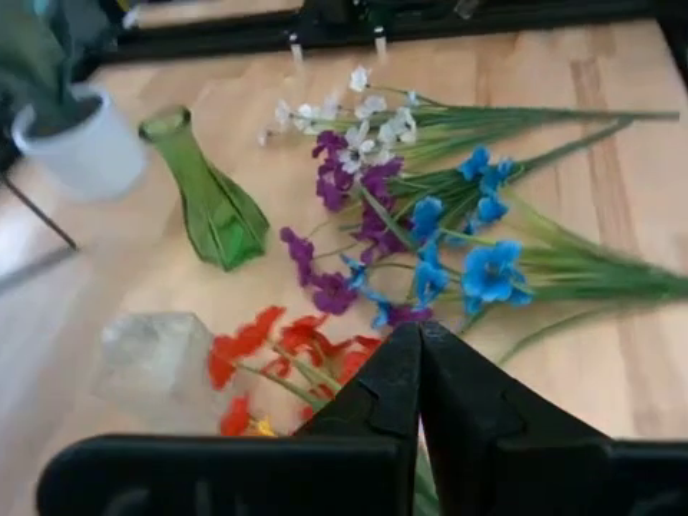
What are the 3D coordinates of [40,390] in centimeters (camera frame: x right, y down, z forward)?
(-23.2, 10.2, 36.1)

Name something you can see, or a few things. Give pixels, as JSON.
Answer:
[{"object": "orange blooms", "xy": [251, 337]}]

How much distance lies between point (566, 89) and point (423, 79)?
14.9 cm

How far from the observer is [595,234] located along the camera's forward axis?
13.49 inches

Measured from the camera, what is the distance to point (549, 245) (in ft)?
1.125

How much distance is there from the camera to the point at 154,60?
2.186 ft

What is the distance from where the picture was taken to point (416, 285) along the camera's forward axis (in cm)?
32.2

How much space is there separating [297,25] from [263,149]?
21.8cm

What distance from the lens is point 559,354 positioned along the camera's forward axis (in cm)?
29.3

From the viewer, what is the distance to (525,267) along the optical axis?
337mm

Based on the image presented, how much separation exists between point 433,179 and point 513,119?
0.405 feet

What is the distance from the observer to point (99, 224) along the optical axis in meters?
0.470

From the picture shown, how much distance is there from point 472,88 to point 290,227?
247 mm

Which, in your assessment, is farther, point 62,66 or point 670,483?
point 62,66

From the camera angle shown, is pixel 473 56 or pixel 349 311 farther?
pixel 473 56

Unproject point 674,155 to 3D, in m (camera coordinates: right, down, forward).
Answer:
(0.275, -0.085, 0.372)

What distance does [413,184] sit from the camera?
14.94 inches
